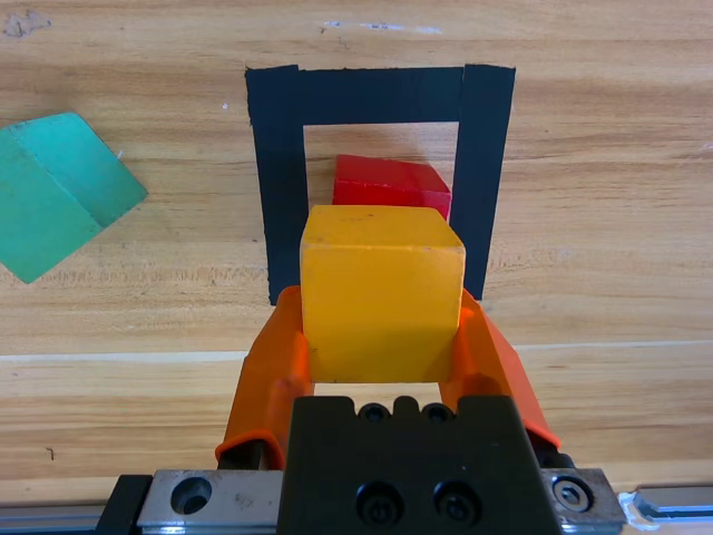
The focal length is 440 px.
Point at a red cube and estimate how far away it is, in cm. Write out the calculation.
Position in the image: (390, 184)
Opposite edges: (335, 178), (450, 194)
Apparent size = sqrt((450 - 335)^2 + (194 - 178)^2) = 116 px
Physical size: about 3.9 cm
Depth = focal length * physical size / apparent size = 440 * 3.9 / 116 = 14.8 cm
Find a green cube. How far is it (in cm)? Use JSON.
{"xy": [56, 205], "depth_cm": 14.4}
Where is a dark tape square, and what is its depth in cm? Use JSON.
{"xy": [280, 167], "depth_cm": 18.1}
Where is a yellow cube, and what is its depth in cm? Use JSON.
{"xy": [381, 290], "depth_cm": 11.5}
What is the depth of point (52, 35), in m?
0.157
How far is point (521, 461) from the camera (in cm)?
7.0
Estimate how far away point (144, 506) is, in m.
0.076
